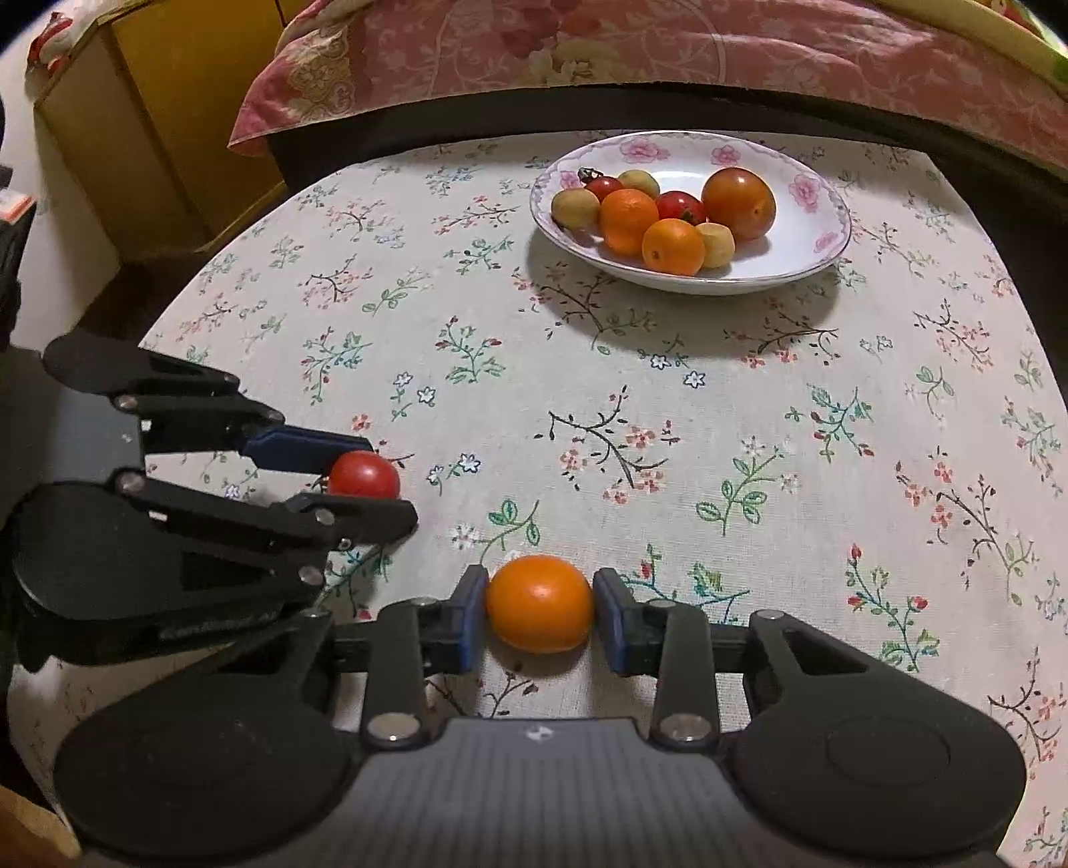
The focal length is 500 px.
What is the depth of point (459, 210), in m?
0.32
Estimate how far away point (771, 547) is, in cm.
16.5
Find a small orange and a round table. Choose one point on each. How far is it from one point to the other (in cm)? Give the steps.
Small orange: pixel (539, 603), depth ≈ 12.7 cm
Round table: pixel (735, 435), depth ≈ 19.2 cm
Gap in the image plane ≈ 9.3 cm
Depth gap = 19.2 - 12.7 = 6.5 cm
Straight-line distance = √(gap in the image plane² + depth gap²) = √(9.3² + 6.5²) = 11.3 cm
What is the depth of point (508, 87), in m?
0.32
